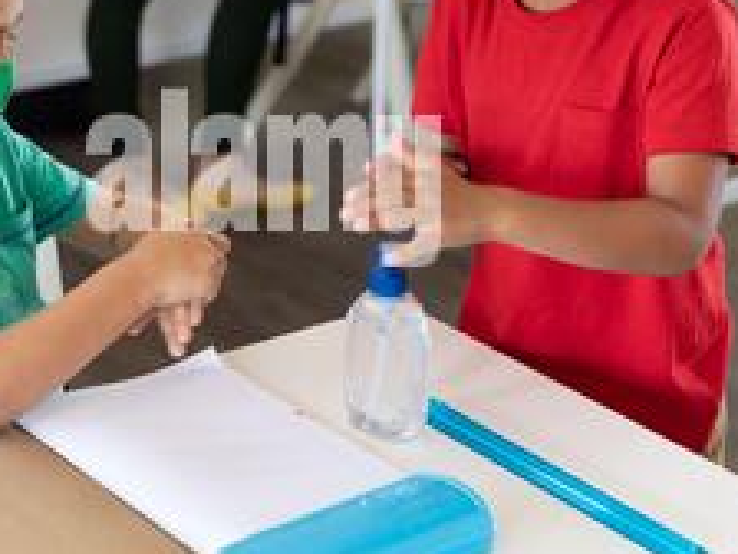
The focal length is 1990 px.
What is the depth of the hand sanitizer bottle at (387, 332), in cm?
157.8
